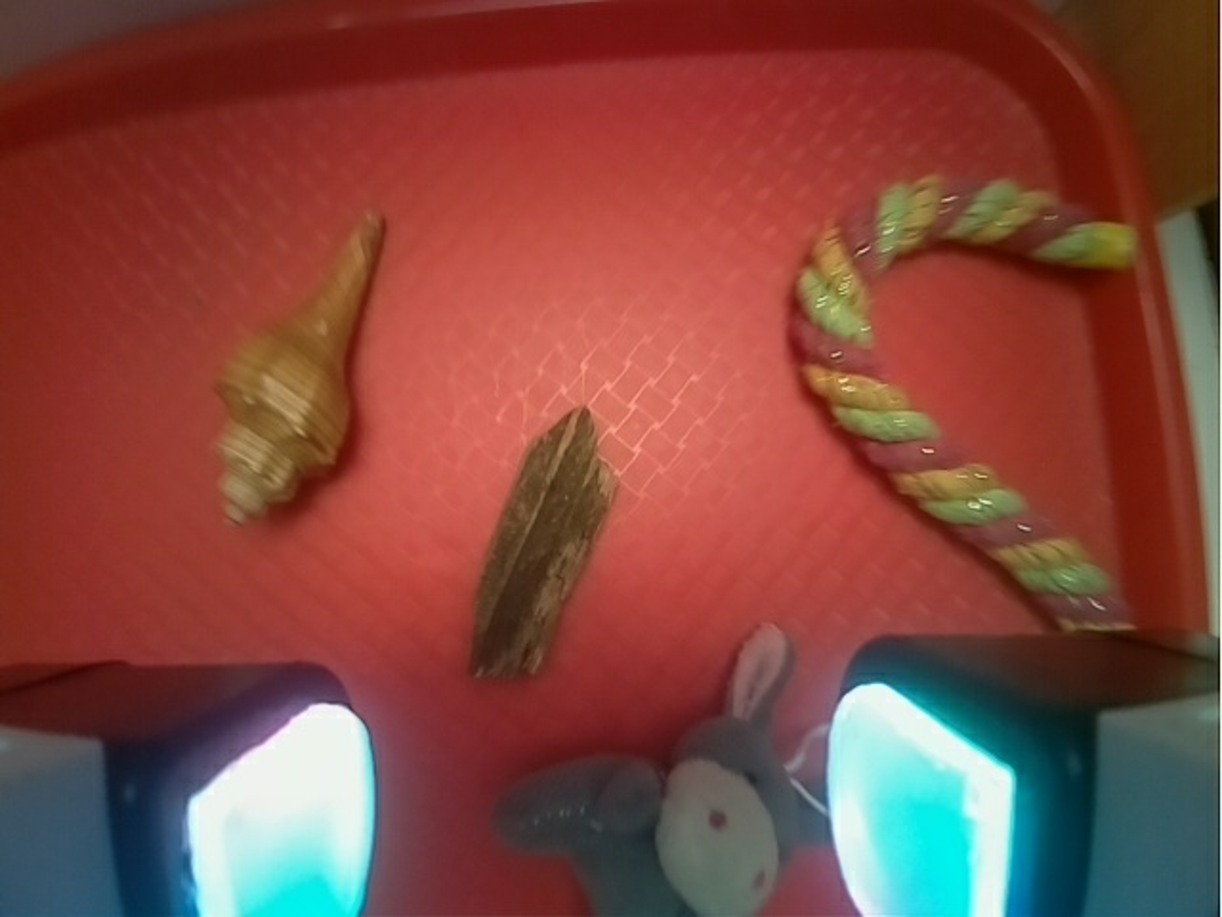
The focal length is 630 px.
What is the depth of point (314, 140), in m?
0.172
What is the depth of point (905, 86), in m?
0.171
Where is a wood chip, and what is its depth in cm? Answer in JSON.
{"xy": [562, 495], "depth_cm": 15.1}
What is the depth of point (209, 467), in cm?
16.7
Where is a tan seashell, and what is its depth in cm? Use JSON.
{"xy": [281, 386], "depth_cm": 14.1}
